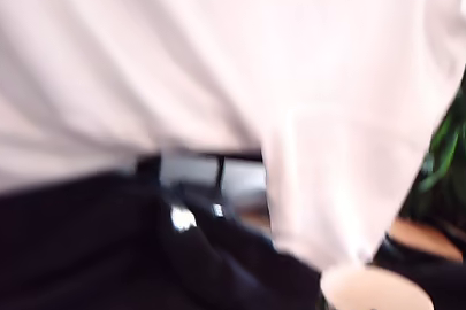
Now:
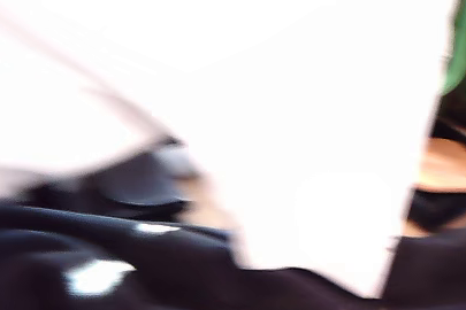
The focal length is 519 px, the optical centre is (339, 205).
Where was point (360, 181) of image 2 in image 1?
[355, 208]
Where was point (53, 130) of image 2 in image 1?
[198, 122]
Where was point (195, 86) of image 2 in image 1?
[272, 120]
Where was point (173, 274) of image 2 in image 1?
[225, 238]
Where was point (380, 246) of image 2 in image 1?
[360, 255]
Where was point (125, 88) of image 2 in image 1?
[238, 111]
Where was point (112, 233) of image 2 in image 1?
[197, 205]
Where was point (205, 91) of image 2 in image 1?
[277, 125]
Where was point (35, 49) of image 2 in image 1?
[204, 80]
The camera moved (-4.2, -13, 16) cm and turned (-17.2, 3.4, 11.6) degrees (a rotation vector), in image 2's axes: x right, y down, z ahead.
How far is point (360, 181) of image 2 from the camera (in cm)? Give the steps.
In image 1: (355, 208)
Lens distortion: small
Without the rotation = (355, 208) rotated by (17.2, -3.4, -11.6) degrees = (308, 48)
Parallax in y = 48 - 181 = -133 px
Pixels from centre = 48 - 205 = -157 px
Depth = (focal length * move down - pixels from centre * move ahead) / parallax = (519 * (-13) - (-157) * 16) / (-133) = (-6747 - (-2512)) / (-133) = -4235 / (-133) = 31.8 cm
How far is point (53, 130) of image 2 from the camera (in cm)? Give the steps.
In image 1: (198, 122)
Lens distortion: small
Without the rotation = (198, 122) rotated by (17.2, -3.4, -11.6) degrees = (117, -15)
Parallax in y = -15 - 130 = -145 px
Pixels from centre = -15 - 205 = -220 px
Depth = (focal length * move down - pixels from centre * move ahead) / parallax = (519 * (-13) - (-220) * 16) / (-145) = (-6747 - (-3520)) / (-145) = -3227 / (-145) = 22.3 cm
